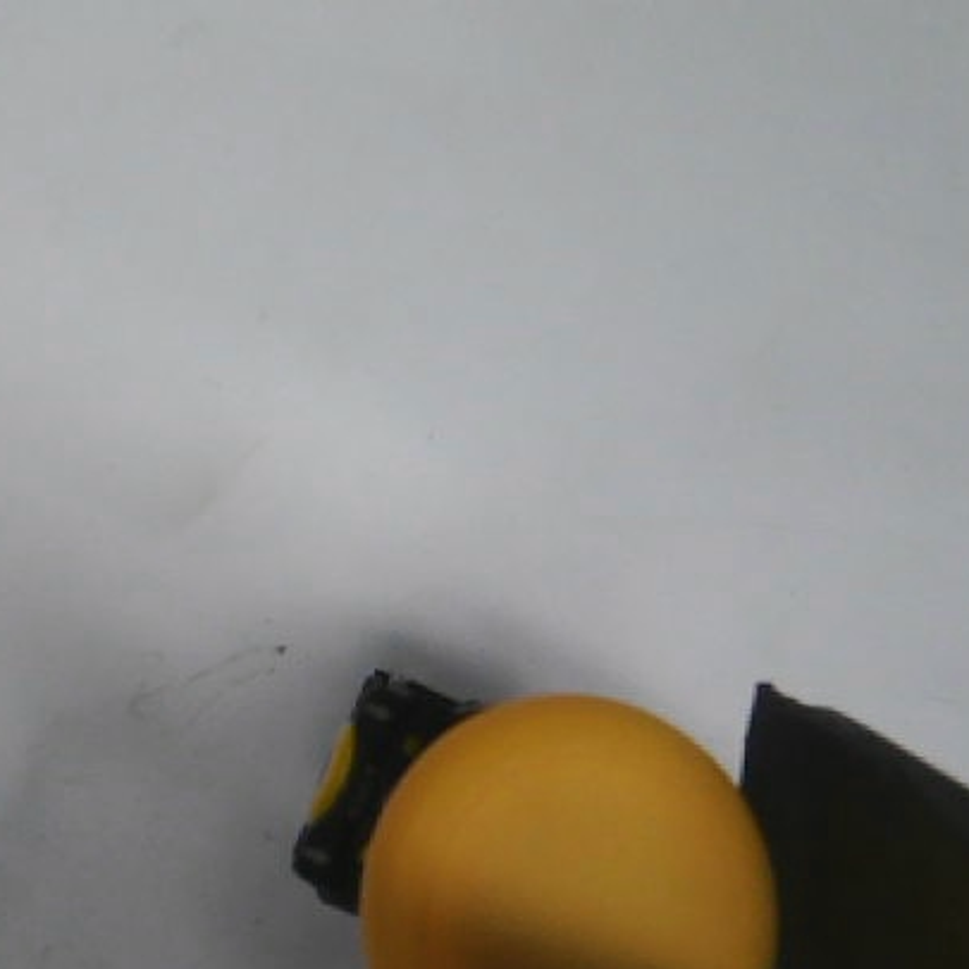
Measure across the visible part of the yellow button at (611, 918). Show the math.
Actual size ≈ 3.8 cm
Edge pixels: (363, 918), (774, 918)
Size in pixels = 774 - 363 = 411 px
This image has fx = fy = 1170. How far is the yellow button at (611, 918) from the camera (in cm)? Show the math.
Depth = focal length × actual size / size in pixels = 1170 × 3.8 / 411 = 10.8 cm
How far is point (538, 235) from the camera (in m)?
0.195
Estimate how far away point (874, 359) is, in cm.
19.9
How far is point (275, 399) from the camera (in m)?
0.187
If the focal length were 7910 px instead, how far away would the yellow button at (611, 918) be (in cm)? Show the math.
Depth = focal length × actual size / size in pixels = 7910 × 3.8 / 411 = 73.1 cm
